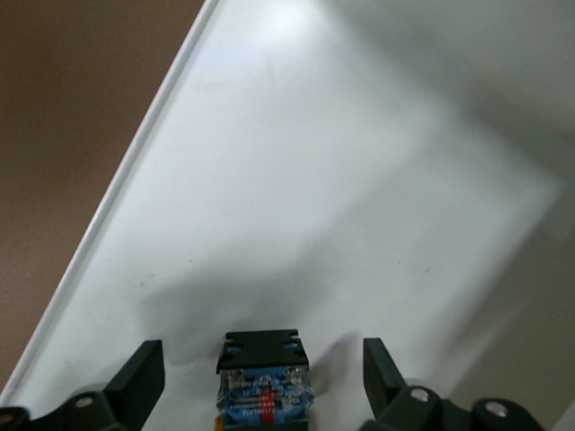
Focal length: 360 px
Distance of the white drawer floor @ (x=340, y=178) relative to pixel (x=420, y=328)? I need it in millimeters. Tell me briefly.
Just about 84 millimetres.
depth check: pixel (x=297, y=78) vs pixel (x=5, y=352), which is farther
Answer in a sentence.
Pixel (x=5, y=352) is deeper.
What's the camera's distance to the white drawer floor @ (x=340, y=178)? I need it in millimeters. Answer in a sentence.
It's roughly 160 millimetres from the lens.
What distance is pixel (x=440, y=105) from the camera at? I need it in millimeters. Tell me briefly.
Somewhere near 160 millimetres.
